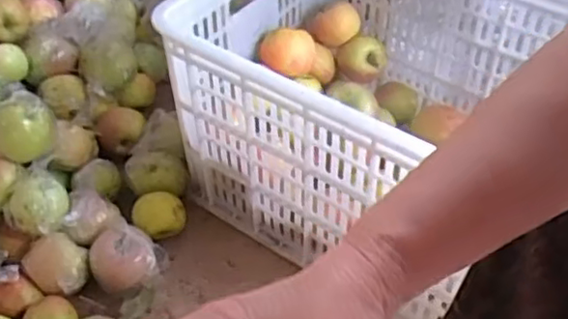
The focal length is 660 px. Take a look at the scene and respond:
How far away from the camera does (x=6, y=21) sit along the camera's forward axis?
0.90 metres

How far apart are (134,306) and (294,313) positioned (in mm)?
566

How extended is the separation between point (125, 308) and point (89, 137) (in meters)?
0.24

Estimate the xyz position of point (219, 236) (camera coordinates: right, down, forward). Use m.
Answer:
(-0.086, 0.102, 0.883)

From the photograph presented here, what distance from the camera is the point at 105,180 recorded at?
0.90 metres

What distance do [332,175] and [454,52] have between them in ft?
1.05

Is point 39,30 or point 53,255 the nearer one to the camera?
point 53,255

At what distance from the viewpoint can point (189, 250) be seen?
86.4 centimetres

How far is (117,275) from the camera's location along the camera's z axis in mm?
802

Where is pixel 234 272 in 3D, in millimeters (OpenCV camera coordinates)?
(-64, 144, 848)

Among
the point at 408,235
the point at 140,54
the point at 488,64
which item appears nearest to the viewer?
the point at 408,235

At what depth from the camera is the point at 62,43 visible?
0.95 m

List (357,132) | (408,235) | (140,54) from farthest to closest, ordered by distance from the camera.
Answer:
(140,54)
(357,132)
(408,235)

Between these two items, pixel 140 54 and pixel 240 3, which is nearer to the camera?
pixel 240 3

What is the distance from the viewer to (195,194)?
89.9 centimetres

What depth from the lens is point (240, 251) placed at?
0.87 m

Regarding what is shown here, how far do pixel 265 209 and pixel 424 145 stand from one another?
11.27 inches

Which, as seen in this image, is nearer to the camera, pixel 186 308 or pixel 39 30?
pixel 186 308

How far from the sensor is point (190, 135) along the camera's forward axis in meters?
0.82

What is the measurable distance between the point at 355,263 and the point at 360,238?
0.02 m

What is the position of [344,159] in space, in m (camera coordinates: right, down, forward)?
(0.063, 0.000, 0.684)

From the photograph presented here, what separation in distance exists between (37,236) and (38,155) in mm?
100

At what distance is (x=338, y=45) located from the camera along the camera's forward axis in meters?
0.94
